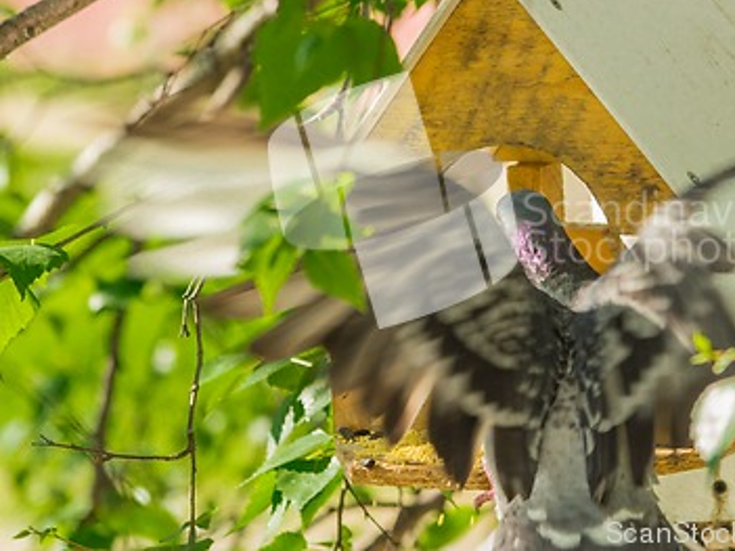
Q: Depth reading at the sunlit leaf at pixel (296, 451)? Answer in a sentence.
A: The distance between the lens and the sunlit leaf at pixel (296, 451) is 6ft.
Q: For this image, determine the depth of the wooden birdhouse. Answer in a sentence.
A: The wooden birdhouse lies at roughly 6ft from the camera.
